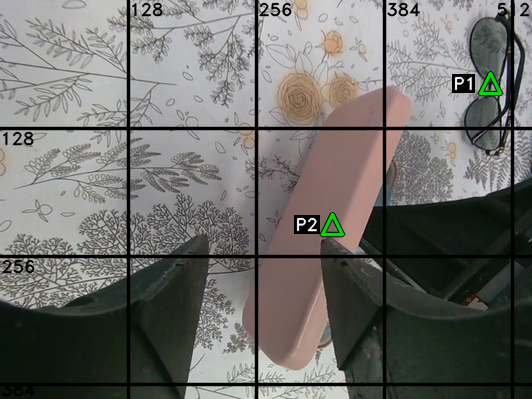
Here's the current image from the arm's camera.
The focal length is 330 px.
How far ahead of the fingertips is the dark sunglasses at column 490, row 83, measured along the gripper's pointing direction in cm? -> Roughly 23.8 cm.
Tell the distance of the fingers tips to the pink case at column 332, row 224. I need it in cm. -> 4.1 cm, roughly.
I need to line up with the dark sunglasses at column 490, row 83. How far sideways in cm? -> Looks like 23.9 cm to the right.
